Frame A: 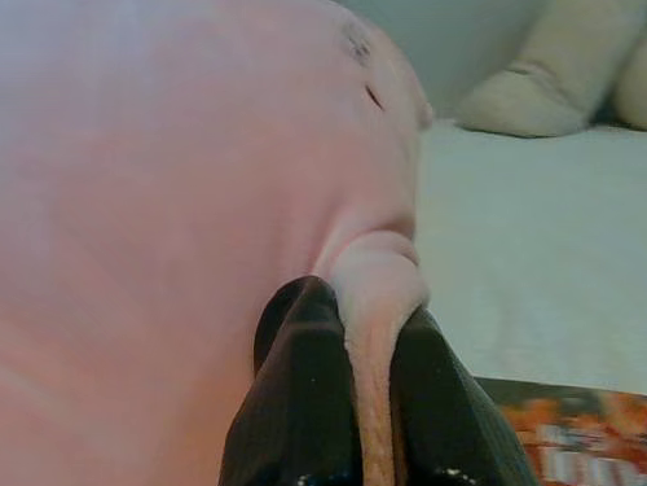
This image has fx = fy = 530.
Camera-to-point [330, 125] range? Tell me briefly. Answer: I'd say 0.132 meters.
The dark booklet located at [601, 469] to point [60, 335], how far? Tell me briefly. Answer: approx 0.286 meters
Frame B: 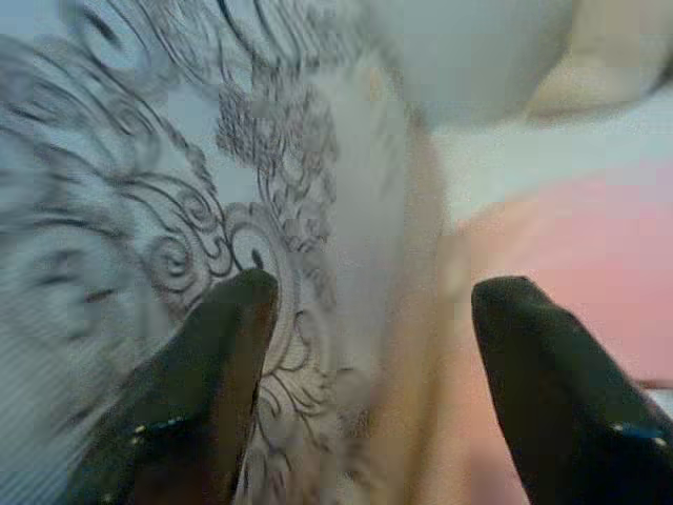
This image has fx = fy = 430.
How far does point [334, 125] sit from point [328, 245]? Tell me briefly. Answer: Around 0.093 meters, point to point.
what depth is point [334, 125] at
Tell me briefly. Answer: Close to 0.261 meters.
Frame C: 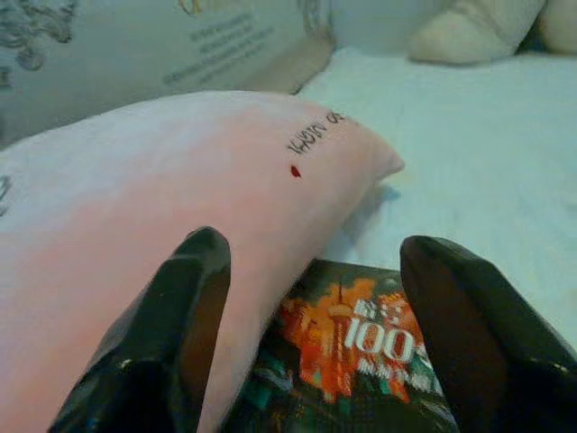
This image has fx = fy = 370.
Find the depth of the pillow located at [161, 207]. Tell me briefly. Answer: Around 0.204 meters.
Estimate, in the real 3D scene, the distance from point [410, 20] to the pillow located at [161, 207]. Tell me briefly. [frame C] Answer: Estimated: 1.002 meters.
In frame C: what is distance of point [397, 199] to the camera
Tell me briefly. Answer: Somewhere near 0.385 meters.
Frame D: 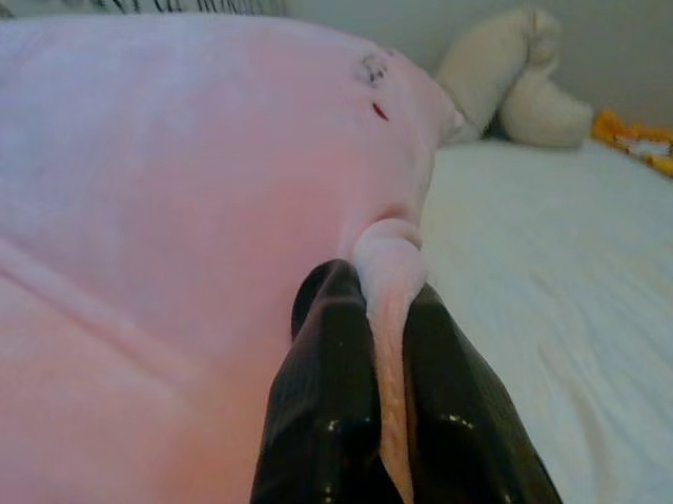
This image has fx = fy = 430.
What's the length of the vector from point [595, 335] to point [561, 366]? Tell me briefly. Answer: roughly 0.066 meters
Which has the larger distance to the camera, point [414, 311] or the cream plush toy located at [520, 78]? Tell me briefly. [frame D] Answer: I'd go with the cream plush toy located at [520, 78].
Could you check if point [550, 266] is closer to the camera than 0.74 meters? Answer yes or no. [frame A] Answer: yes
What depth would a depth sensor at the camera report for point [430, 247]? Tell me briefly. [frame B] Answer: The camera is 0.396 meters from point [430, 247].
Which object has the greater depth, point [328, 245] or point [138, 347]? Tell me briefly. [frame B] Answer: Point [328, 245].
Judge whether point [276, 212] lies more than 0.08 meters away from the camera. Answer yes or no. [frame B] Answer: yes
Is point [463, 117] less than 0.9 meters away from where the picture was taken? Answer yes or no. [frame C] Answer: yes
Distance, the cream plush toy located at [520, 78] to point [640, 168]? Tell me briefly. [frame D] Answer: Estimated: 0.328 meters.
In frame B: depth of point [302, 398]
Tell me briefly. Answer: Somewhere near 0.149 meters.
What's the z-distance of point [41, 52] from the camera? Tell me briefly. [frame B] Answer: I'd estimate 0.096 meters.
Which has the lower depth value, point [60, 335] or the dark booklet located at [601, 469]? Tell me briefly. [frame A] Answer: Point [60, 335] is closer to the camera.
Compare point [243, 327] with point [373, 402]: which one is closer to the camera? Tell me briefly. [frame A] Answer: Point [373, 402] is closer.
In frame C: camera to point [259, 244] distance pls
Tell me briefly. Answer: Somewhere near 0.214 meters.
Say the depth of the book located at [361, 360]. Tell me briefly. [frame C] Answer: 0.210 meters from the camera.
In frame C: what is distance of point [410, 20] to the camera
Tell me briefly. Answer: About 0.967 meters from the camera.
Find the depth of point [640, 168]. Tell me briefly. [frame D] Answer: 0.841 meters or so.
